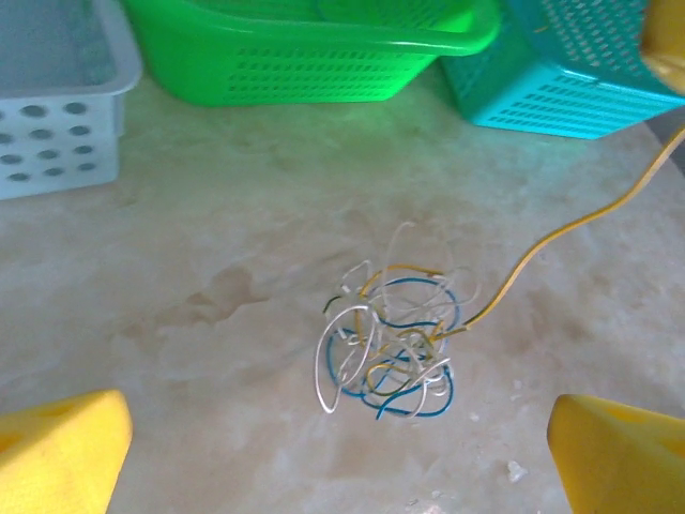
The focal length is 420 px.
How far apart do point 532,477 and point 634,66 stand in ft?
1.41

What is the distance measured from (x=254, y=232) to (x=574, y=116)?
320mm

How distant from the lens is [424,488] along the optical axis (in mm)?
241

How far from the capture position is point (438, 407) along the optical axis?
26.5 centimetres

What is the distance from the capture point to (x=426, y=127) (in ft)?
1.21

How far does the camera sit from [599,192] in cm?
43.3

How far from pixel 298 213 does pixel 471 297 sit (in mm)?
141

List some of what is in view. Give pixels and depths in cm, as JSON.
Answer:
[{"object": "bench", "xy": [194, 225], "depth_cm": 25.1}]

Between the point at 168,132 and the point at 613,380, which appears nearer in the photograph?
the point at 168,132

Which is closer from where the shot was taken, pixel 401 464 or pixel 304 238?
pixel 401 464

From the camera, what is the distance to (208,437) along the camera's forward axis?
0.688 feet

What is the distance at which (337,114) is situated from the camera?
1.090 ft

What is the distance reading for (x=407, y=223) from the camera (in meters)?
0.32

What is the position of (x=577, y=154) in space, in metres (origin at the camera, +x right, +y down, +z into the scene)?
(0.258, -0.113, 0.445)

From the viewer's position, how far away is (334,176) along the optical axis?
30.6cm

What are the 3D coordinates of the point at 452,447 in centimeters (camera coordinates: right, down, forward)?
(7.2, 11.5, 25.8)

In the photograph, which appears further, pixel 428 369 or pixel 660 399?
pixel 660 399

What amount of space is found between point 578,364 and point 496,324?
8.1 centimetres
